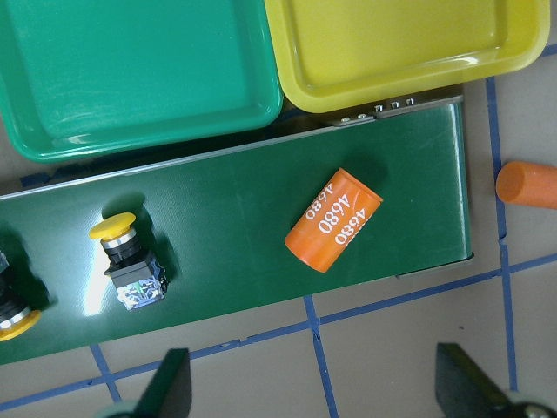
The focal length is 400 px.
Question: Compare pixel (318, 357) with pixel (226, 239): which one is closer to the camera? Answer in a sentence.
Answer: Of the two, pixel (318, 357) and pixel (226, 239), the one nearest the camera is pixel (226, 239).

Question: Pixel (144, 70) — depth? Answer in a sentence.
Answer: In this image, the depth of pixel (144, 70) is roughly 0.380 m.

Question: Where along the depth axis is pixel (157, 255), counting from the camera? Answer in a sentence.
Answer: The range from the camera to pixel (157, 255) is 0.363 m.

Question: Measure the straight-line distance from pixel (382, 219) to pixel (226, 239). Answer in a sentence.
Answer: Pixel (226, 239) lies at a distance from pixel (382, 219) of about 0.144 m.

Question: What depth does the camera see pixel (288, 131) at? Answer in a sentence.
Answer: From where the picture was taken, pixel (288, 131) is about 0.413 m away.

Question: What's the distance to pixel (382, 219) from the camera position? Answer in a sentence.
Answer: The distance between the camera and pixel (382, 219) comes out to 0.374 m.

